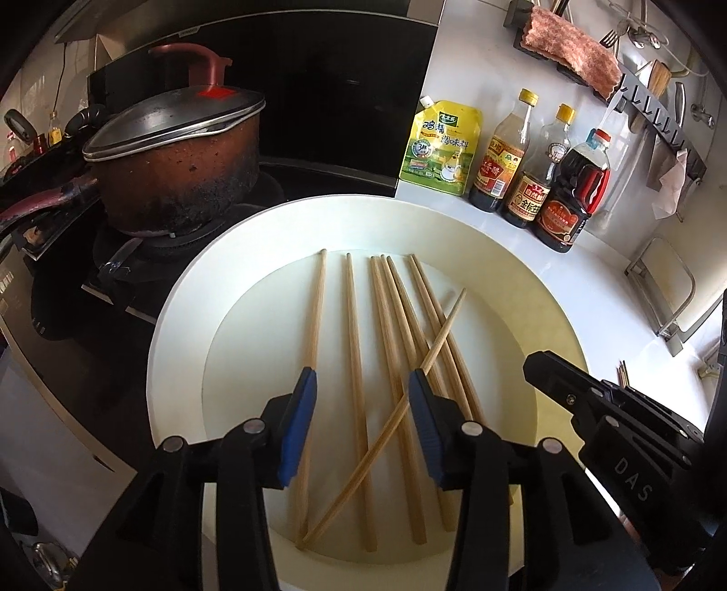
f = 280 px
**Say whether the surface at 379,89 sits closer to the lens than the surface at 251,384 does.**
nope

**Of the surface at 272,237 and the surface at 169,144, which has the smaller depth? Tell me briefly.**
It looks like the surface at 169,144 is nearer.

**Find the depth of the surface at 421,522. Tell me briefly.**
The surface at 421,522 sits about 12.4cm away.

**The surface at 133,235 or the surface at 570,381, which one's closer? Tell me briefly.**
Closer: the surface at 570,381

